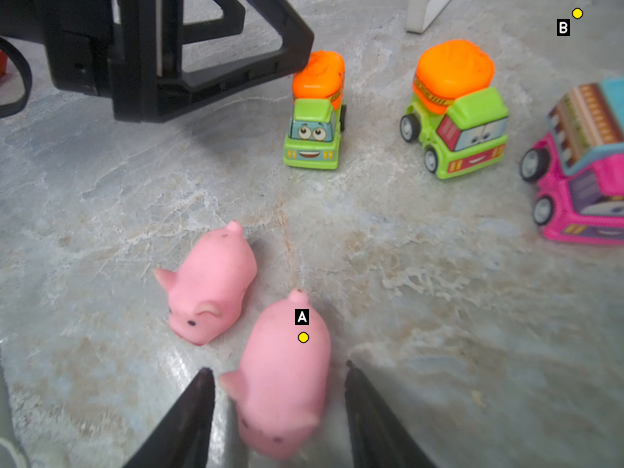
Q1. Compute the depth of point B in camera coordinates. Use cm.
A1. Its depth is about 17.8 centimetres.

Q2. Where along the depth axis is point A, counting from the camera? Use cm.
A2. It's roughly 8.7 centimetres from the lens.

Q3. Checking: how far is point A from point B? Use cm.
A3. They're about 24.0 centimetres apart.

